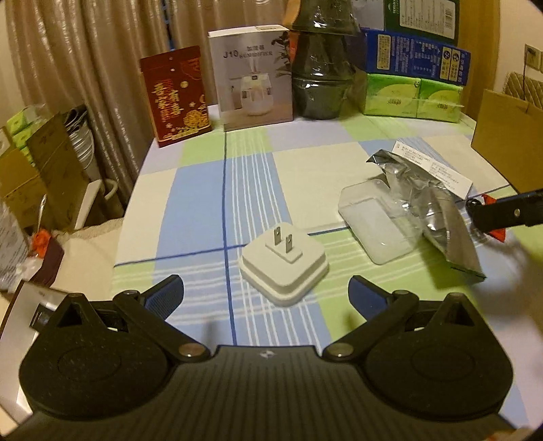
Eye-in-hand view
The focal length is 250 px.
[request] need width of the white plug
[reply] 2.4 inches
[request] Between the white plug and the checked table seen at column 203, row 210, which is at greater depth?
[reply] The checked table
